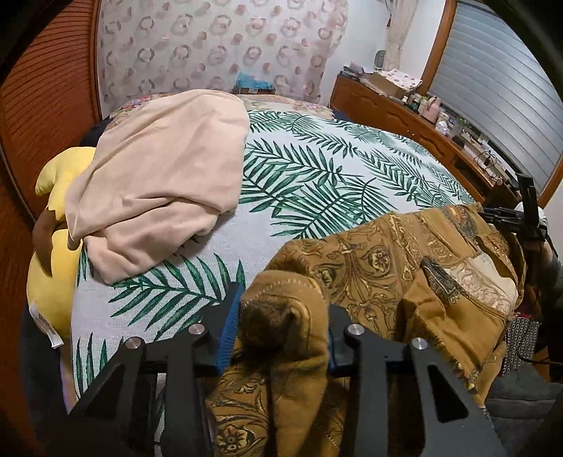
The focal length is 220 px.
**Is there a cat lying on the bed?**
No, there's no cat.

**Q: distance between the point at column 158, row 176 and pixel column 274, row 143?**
Close to 0.156 m.

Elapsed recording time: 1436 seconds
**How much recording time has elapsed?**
The elapsed recording time is 1436 seconds.

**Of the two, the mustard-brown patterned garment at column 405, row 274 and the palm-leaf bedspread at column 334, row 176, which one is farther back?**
I think the palm-leaf bedspread.

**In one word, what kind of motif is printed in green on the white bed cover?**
Leaves

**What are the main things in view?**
A bed with a printed cover, a plain beige-pink cloth, a mustard-brown patterned cloth, a yellow plush item, a wooden ledge with items on it, and black gripper fingers.

